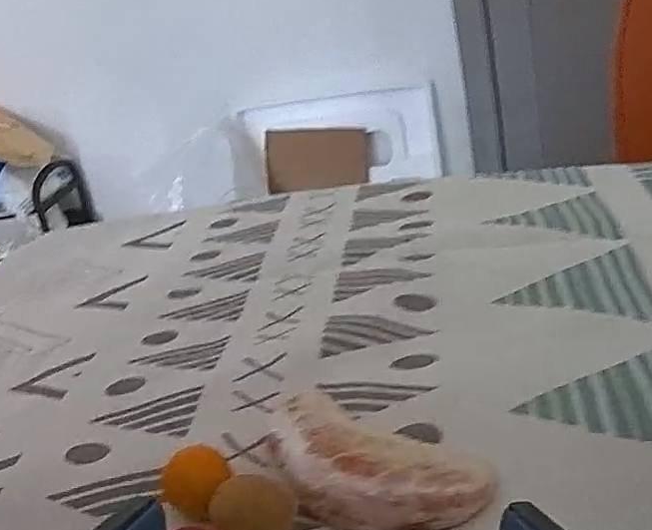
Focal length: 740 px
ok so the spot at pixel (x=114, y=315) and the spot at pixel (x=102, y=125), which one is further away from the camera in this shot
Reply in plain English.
From the camera's viewpoint, the farther of the spot at pixel (x=114, y=315) and the spot at pixel (x=102, y=125) is the spot at pixel (x=102, y=125).
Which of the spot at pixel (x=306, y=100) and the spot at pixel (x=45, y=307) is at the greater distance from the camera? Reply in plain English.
Out of the spot at pixel (x=306, y=100) and the spot at pixel (x=45, y=307), the one further from the camera is the spot at pixel (x=306, y=100).
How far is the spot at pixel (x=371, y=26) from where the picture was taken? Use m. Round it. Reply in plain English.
Relative to the camera, the spot at pixel (x=371, y=26) sits at a depth of 1.6 meters.
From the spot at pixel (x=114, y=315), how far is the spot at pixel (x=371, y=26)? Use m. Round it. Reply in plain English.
The real-world distance between the spot at pixel (x=114, y=315) and the spot at pixel (x=371, y=26) is approximately 1.4 meters.
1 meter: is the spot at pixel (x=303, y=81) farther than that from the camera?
yes
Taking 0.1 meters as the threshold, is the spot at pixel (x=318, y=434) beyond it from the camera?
yes
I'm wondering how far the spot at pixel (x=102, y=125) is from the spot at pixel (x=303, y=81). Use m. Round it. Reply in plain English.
The 3D distance between the spot at pixel (x=303, y=81) and the spot at pixel (x=102, y=125) comes to 0.5 meters.
